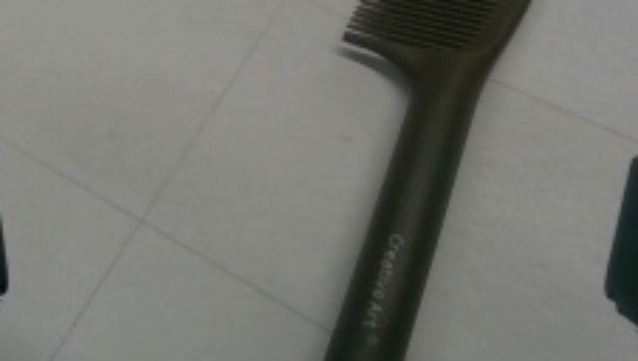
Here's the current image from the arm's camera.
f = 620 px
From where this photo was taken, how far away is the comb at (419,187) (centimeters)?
17.3 cm
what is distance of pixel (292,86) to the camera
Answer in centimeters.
19.9 cm
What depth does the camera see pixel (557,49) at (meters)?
0.203 m
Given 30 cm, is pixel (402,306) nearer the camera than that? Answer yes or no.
Yes
